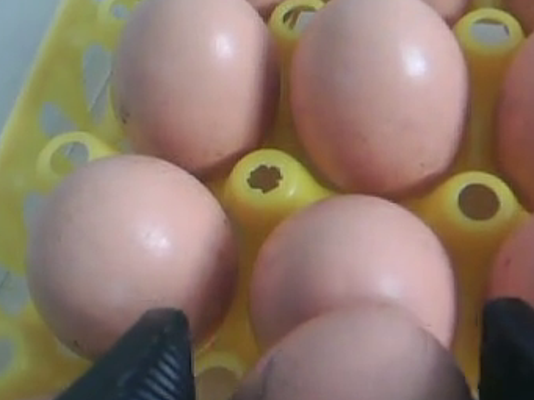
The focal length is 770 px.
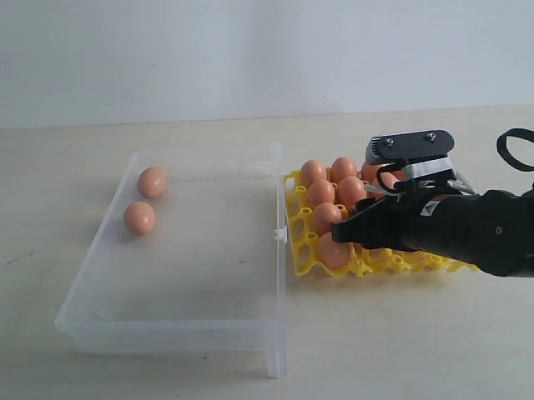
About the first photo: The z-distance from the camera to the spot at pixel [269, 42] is eighteen centimetres.
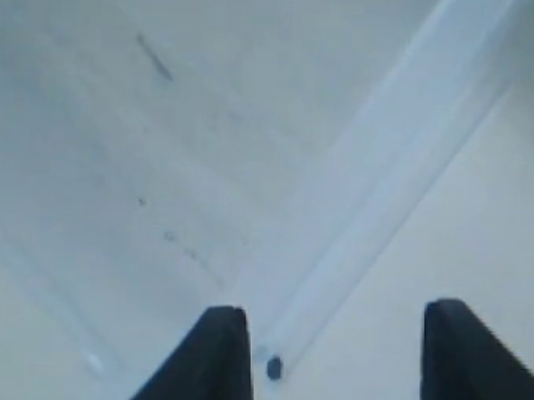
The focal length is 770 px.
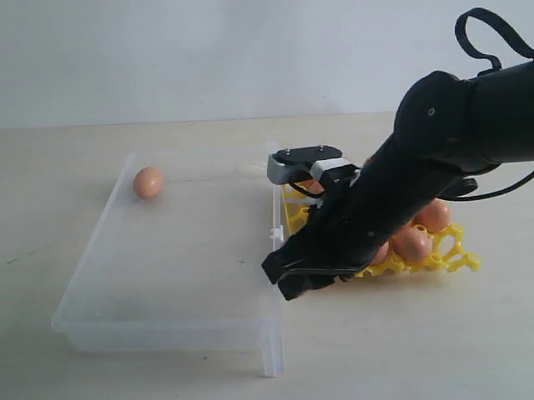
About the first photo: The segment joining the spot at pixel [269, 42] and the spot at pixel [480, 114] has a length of five centimetres.
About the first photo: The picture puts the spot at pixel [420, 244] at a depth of fourteen centimetres.
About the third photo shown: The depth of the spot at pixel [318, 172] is twenty-one centimetres.
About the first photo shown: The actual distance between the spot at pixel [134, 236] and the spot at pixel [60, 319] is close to two centimetres.
